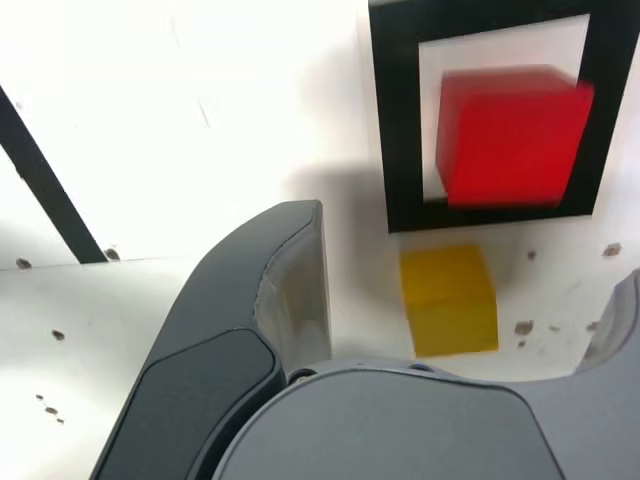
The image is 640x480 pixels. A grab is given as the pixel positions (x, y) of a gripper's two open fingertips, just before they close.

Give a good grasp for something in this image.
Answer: [[413, 63], [575, 166]]

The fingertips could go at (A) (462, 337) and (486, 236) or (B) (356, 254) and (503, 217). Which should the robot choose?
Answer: A

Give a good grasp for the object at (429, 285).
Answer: [[385, 300], [508, 281]]

